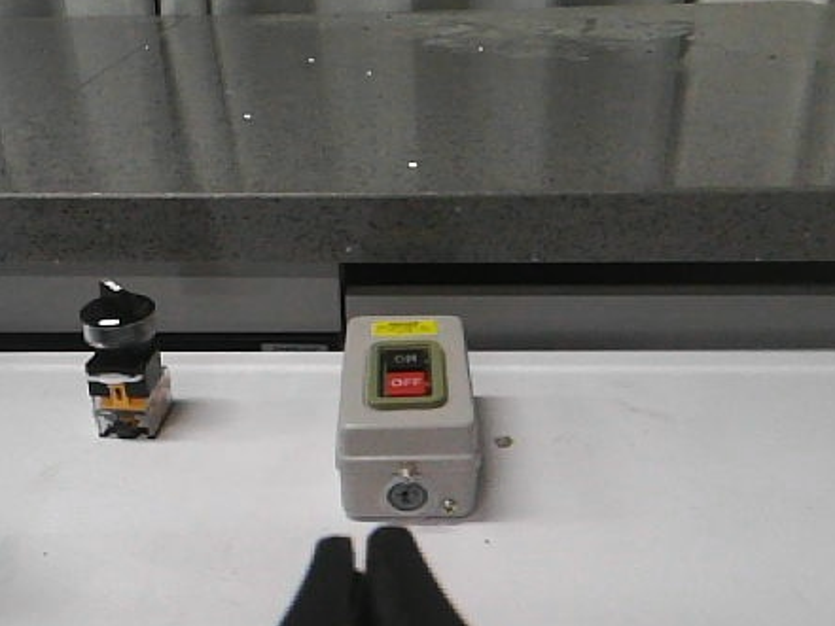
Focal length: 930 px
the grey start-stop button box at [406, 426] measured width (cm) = 5.5
